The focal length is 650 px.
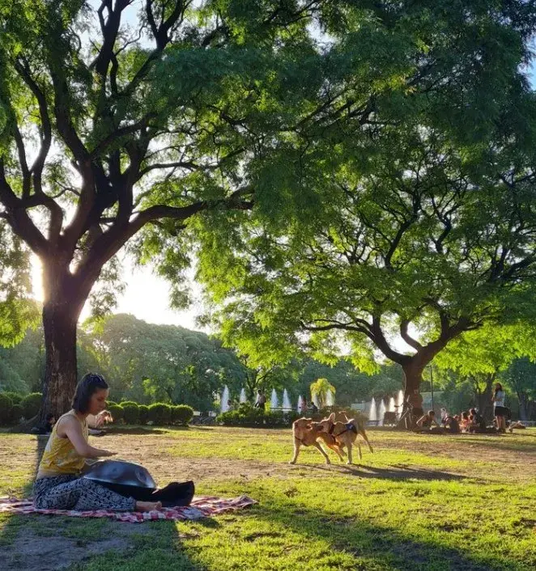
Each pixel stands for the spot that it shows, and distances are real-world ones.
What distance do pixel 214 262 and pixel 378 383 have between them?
59.7 m

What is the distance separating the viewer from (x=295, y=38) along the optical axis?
602 inches

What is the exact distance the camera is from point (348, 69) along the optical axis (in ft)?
38.3

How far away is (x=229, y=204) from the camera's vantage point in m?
15.8

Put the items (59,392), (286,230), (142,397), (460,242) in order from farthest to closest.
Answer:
1. (142,397)
2. (460,242)
3. (59,392)
4. (286,230)

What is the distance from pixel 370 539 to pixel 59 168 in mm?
18734

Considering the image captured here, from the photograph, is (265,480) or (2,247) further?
(2,247)

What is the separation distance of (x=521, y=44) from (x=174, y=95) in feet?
25.5

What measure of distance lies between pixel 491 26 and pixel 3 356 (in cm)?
4746

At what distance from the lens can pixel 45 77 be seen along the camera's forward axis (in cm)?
1723

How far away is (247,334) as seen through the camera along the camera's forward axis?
30422 millimetres

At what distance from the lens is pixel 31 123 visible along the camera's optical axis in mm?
19594

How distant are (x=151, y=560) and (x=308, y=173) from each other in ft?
34.0

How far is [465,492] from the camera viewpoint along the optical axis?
327 inches

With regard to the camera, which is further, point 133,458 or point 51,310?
point 51,310

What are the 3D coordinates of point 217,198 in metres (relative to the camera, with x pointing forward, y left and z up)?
(15.34, 1.19, 2.05)

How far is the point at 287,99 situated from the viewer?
12156 millimetres

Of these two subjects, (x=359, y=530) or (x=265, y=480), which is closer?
(x=359, y=530)

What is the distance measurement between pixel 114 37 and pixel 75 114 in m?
3.46

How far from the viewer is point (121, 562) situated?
4.62m

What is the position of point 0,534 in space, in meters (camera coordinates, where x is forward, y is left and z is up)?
(5.45, 2.24, -2.08)

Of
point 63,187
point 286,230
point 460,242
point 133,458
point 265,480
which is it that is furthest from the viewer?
point 460,242

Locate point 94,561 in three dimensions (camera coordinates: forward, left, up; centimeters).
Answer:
(463, 124, -197)
